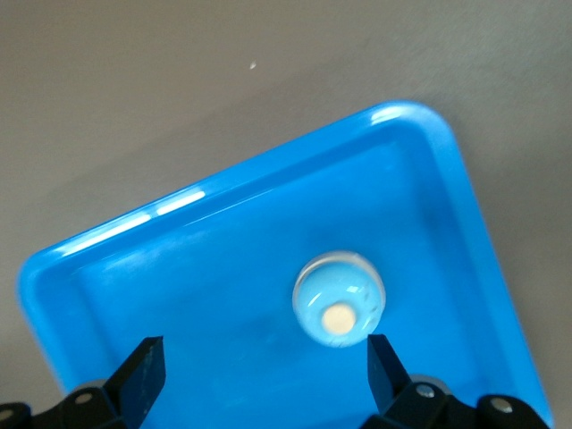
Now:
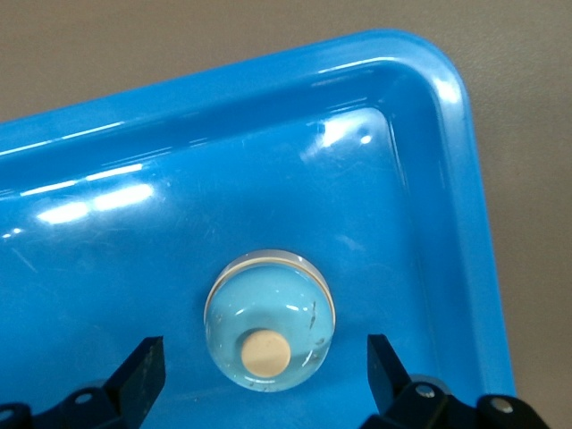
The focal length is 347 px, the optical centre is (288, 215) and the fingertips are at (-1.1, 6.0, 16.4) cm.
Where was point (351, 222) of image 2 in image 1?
[386, 222]
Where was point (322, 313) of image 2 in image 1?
[373, 289]
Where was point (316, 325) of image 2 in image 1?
[370, 299]
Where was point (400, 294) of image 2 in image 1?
[430, 268]
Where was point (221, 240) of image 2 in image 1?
[295, 251]
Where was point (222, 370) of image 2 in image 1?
[311, 335]
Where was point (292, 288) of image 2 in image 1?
[350, 276]
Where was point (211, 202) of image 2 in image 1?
[285, 226]
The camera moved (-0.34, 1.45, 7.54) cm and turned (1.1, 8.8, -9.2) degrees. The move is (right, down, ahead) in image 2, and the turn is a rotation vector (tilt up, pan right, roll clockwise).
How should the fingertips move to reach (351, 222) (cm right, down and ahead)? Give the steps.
Same point in image 1: (386, 222)
Lens distortion: small
Without the rotation = (386, 222) rotated by (-1.1, -8.8, 9.2) degrees = (328, 239)
Shift in x = 328 - 351 = -23 px
Pixels from centre = 328 - 288 = 40 px
Depth = (focal length · move right - pixels from centre · move ahead) / shift = (347 · (-0.34) - 40 · 7.54) / (-23) = (-117.98 - 301.6) / (-23) = -419.58 / (-23) = 18.2 cm
Right of the camera = (x - centre x) · depth / focal length = (351 - 288) · 18.2 / 347 = 3.3 cm
Down from the camera = (y - centre y) · depth / focal length = (222 - 215) · 18.2 / 347 = 0.4 cm
Offset = (right, down, depth) - fingertips = (3.3, 0.4, 18.2) - (-1.1, 6.0, 16.4) = (4.4, -5.6, 1.8) cm
Between the fingers? no
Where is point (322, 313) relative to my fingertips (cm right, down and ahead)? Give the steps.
Same point in image 1: (373, 289)
Lens distortion: small
Without the rotation = (373, 289) rotated by (-1.1, -8.8, 9.2) degrees = (306, 302)
Shift in x = 306 - 322 = -16 px
Pixels from centre = 306 - 288 = 18 px
Depth = (focal length · move right - pixels from centre · move ahead) / shift = (347 · (-0.34) - 18 · 7.54) / (-16) = (-117.98 - 135.72) / (-16) = -253.7 / (-16) = 15.9 cm
Right of the camera = (x - centre x) · depth / focal length = (322 - 288) · 15.9 / 347 = 1.6 cm
Down from the camera = (y - centre y) · depth / focal length = (313 - 215) · 15.9 / 347 = 4.5 cm
Offset = (right, down, depth) - fingertips = (1.6, 4.5, 15.9) - (-1.1, 6.0, 16.4) = (2.7, -1.5, -0.5) cm
Between the fingers? maybe
